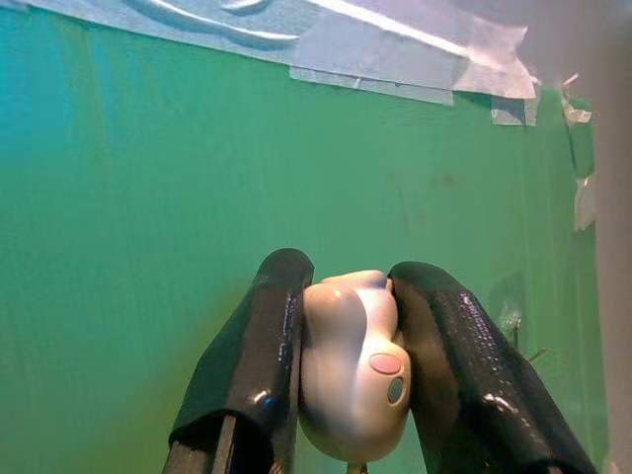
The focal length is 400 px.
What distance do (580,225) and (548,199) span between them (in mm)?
85

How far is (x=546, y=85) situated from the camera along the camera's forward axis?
27.3 cm

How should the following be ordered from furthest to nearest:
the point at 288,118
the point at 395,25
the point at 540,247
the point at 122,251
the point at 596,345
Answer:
the point at 596,345 → the point at 540,247 → the point at 395,25 → the point at 288,118 → the point at 122,251

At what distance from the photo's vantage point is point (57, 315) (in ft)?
0.29

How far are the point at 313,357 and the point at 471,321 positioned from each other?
0.095 feet

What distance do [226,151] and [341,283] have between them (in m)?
0.06

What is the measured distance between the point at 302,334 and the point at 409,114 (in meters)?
0.13

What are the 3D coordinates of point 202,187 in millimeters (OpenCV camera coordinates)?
(-32, -13, 111)

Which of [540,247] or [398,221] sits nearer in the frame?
[398,221]

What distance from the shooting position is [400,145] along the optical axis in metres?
0.17

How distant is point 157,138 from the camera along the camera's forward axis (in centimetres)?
10.3

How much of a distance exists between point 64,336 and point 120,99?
57 millimetres

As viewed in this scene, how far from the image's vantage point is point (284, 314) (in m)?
0.07

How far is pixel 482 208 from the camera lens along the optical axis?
0.713 feet

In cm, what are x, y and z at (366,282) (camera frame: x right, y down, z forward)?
(1.0, 1.0, 8.6)

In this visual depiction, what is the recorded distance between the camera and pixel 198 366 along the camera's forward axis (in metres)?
0.07

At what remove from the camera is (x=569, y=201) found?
1.045 feet

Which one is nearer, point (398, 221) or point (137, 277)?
point (137, 277)

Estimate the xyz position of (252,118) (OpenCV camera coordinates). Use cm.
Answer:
(-2.0, -3.5, 12.1)

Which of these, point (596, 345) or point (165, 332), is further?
point (596, 345)

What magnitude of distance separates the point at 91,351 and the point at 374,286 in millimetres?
67

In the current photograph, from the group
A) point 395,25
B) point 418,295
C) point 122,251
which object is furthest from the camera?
point 395,25

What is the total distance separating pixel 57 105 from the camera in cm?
8.8
